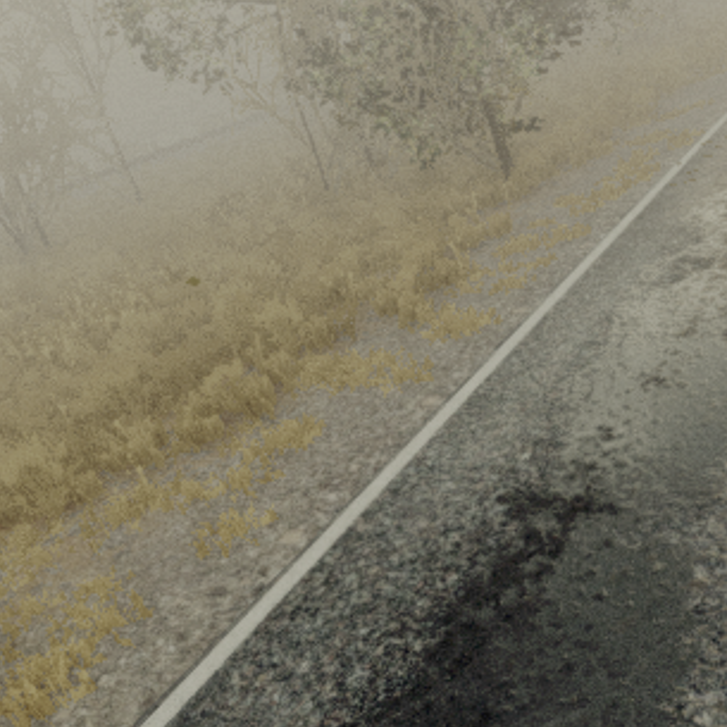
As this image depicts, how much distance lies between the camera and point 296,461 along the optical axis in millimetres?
6631

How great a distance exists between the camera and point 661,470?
453cm

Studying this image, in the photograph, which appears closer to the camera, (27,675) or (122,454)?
(27,675)

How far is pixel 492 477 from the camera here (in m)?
5.10

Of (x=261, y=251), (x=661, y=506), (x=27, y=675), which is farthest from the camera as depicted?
(x=261, y=251)

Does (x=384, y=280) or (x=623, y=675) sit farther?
(x=384, y=280)

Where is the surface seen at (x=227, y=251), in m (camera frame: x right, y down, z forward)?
(-2.54, -2.06, 15.02)

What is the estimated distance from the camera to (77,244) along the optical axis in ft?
65.3

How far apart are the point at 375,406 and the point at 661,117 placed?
38.6ft

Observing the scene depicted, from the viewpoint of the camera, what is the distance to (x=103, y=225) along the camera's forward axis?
22.2 metres

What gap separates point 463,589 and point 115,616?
8.12 ft

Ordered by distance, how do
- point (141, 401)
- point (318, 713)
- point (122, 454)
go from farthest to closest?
point (141, 401) > point (122, 454) > point (318, 713)

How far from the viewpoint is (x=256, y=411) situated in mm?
7743

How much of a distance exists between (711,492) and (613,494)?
1.82 ft

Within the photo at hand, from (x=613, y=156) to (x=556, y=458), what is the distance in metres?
10.4

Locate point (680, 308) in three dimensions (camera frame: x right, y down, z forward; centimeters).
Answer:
(282, -46, 663)

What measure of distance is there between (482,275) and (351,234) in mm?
4546

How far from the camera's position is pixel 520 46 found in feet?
39.6

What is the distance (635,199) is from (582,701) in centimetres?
908

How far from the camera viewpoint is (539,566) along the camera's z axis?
13.4 ft

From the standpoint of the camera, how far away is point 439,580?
14.0ft

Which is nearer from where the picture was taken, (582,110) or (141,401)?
(141,401)

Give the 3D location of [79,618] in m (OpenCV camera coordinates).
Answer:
(-1.93, 1.77, 5.24)
